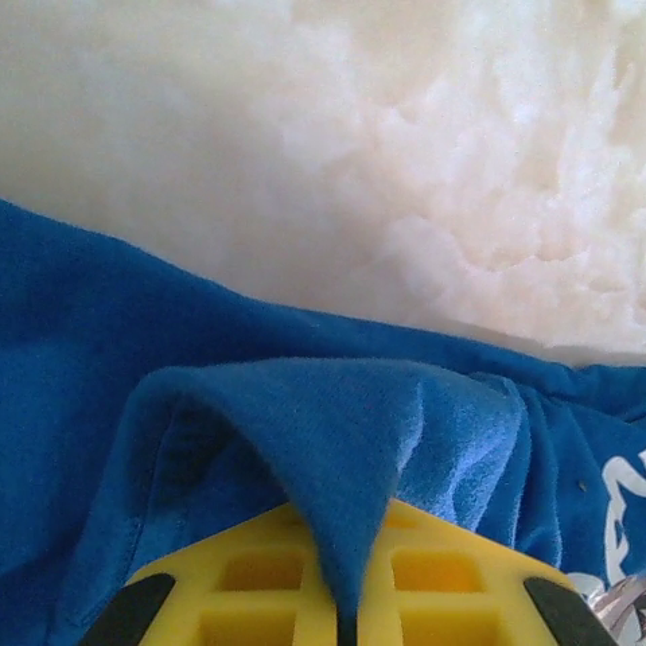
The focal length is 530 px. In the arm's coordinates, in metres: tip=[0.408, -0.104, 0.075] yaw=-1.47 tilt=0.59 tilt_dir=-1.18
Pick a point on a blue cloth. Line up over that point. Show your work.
Blue cloth: pixel (78, 440)
Going straight down, the gripper lands at: (228, 402)
Error right in the image: about -0.037 m
Error up in the image: about 0.002 m
Image right, in the arm's axes = (cos(yaw), sin(yaw)) = (cos(-1.47), sin(-1.47)) = (0.101, -0.995)
Image up, in the arm's axes = (-sin(yaw), cos(yaw)) = (0.995, 0.101)
Move = error right * image right + error up * image up = -0.037 * (0.101, -0.995) + 0.002 * (0.995, 0.101) = (-0.002, 0.037) m
New position = tip + move = (0.408, -0.104) + (-0.002, 0.037) = (0.406, -0.067) m
Length of the move = sqrt((-0.002)^2 + 0.037^2) = 0.037 m
Already lined up (within 0.02 m)? 0.037 >= 0.02, so no
